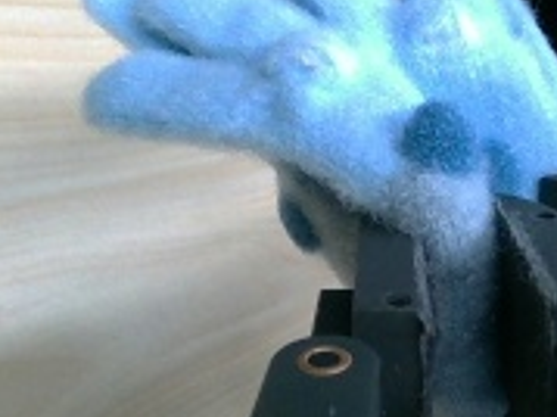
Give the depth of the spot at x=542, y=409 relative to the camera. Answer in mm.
The depth is 72 mm.
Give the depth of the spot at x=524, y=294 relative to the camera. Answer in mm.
The depth is 80 mm.
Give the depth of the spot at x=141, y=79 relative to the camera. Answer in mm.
The depth is 104 mm.
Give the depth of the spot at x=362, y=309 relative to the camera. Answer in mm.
The depth is 76 mm.
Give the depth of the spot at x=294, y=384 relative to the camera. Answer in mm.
The depth is 66 mm.
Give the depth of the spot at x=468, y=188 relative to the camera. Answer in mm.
The depth is 92 mm.
